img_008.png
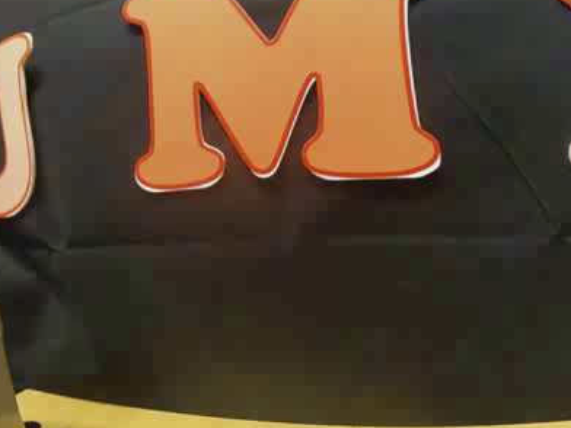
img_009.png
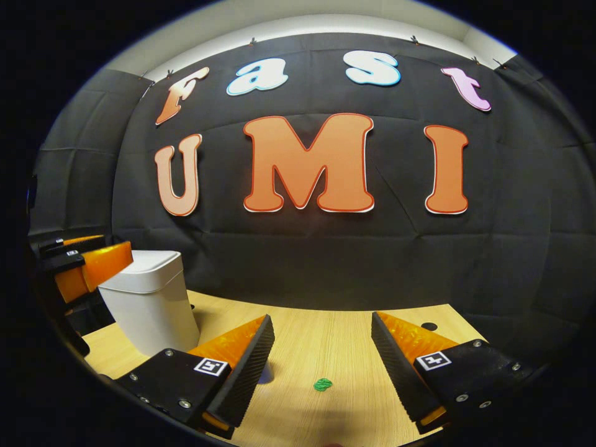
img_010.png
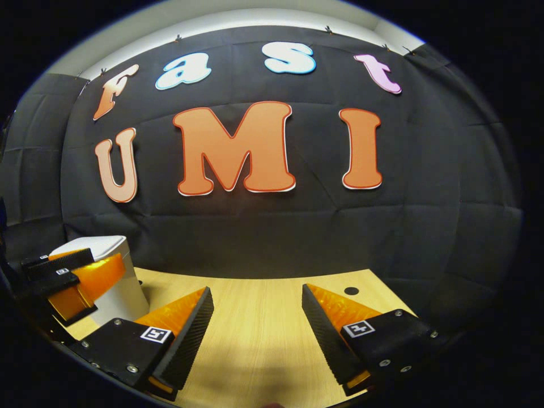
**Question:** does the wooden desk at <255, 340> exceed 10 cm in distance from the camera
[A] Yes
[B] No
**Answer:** A

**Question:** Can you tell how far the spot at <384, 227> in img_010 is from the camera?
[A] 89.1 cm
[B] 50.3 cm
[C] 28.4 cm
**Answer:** B

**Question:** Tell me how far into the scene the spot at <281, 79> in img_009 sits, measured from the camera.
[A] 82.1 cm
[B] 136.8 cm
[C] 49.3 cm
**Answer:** C

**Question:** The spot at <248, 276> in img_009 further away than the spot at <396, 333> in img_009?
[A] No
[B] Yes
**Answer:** B

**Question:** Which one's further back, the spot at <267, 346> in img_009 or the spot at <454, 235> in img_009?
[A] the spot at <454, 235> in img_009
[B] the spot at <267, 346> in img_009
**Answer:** A

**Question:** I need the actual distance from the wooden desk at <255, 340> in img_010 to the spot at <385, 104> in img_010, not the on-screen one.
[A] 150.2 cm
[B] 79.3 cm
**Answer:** B

